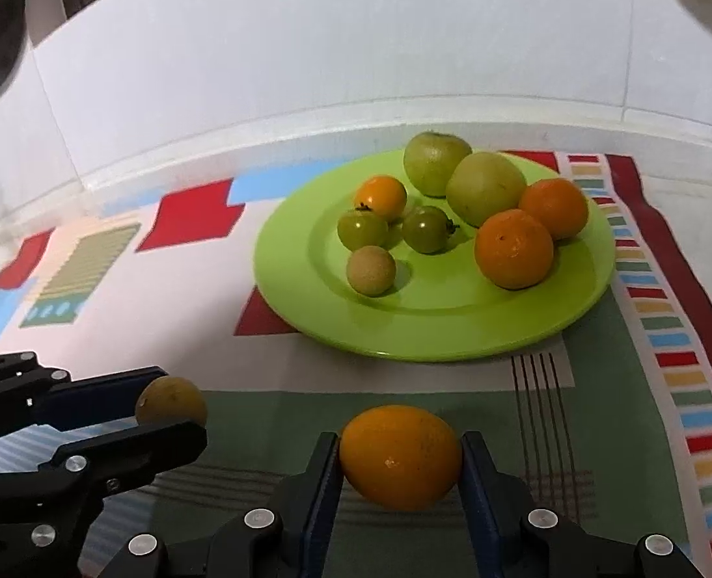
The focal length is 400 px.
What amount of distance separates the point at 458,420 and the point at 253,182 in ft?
0.927

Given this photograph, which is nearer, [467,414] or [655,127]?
[467,414]

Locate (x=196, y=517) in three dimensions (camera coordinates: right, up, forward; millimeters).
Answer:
(-71, -94, 141)

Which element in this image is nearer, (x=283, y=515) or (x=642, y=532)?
(x=283, y=515)

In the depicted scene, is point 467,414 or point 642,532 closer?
point 642,532

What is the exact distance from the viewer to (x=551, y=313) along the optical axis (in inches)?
6.60

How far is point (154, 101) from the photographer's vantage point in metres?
0.334

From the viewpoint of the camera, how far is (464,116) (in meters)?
0.310

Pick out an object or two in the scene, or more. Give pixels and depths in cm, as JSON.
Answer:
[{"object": "orange fruit", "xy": [402, 457], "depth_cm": 9.5}, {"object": "brown fruit", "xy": [171, 402], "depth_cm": 12.6}]

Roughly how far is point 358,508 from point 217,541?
8.2 centimetres

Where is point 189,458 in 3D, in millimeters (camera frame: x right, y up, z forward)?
(-59, -56, 121)

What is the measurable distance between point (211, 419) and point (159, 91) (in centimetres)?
32.3

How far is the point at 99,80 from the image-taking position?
1.035 feet

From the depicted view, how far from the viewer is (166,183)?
1.242 ft

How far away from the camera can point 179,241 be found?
0.319 metres

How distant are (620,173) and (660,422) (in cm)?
22.1

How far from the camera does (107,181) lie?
0.394 meters

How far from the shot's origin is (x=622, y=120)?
0.917 ft
